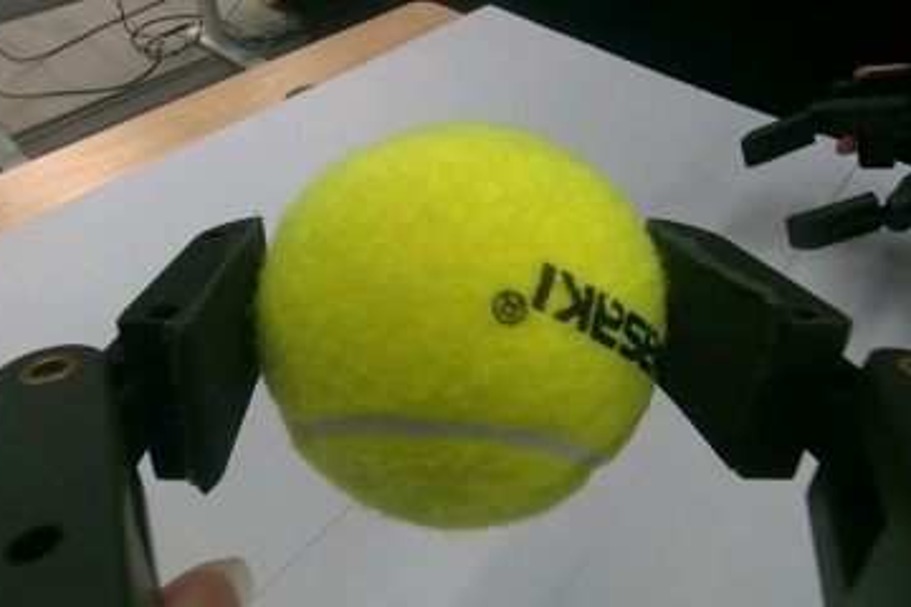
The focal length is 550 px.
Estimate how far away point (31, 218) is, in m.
0.371
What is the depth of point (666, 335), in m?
0.098
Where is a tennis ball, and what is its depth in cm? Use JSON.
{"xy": [459, 292], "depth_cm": 7.8}
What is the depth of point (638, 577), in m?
0.235
